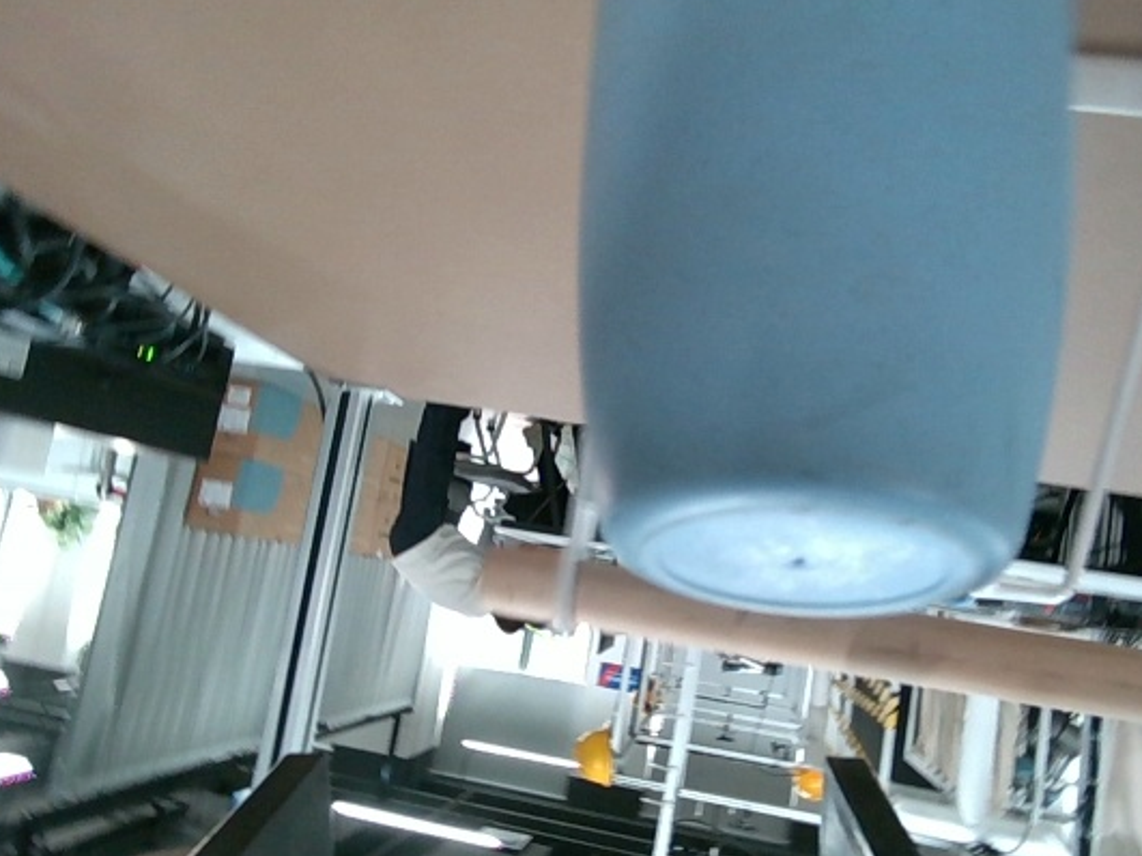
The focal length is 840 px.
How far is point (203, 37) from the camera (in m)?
0.295
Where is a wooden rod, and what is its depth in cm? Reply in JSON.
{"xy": [1007, 665], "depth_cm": 15.0}
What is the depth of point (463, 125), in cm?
32.7
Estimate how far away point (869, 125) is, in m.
0.107
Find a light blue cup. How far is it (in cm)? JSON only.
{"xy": [826, 289], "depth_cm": 10.3}
